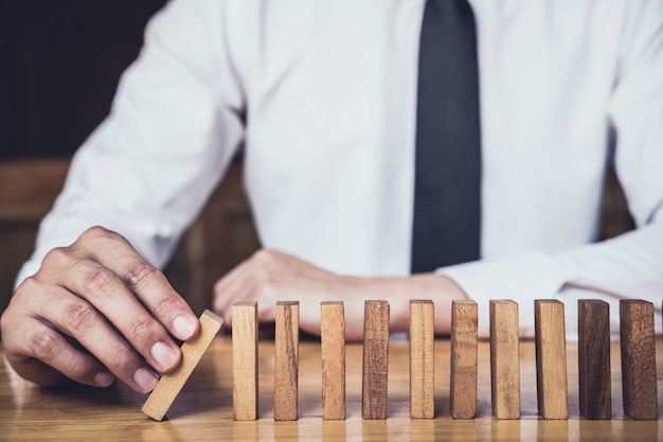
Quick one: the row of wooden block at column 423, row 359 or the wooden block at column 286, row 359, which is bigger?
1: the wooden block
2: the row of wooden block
2
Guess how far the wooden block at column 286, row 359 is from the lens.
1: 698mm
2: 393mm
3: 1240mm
1
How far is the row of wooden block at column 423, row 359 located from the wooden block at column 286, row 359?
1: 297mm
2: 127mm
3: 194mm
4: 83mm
4
